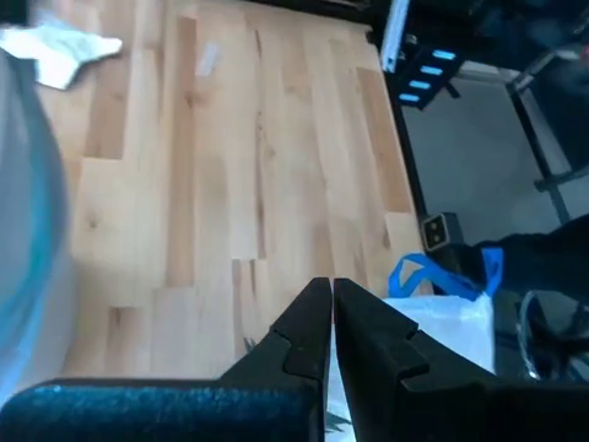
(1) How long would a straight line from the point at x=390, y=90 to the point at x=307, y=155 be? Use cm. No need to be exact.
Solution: I'd say 22 centimeters.
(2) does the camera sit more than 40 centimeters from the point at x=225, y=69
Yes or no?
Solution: yes
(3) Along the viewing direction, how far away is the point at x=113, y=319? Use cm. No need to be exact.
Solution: The point at x=113, y=319 sits about 41 centimeters away.
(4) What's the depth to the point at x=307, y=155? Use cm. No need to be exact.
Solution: Around 57 centimeters.
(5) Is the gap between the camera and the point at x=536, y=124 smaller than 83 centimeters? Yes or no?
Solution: no
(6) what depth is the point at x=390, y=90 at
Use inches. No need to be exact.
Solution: Somewhere near 27 inches.
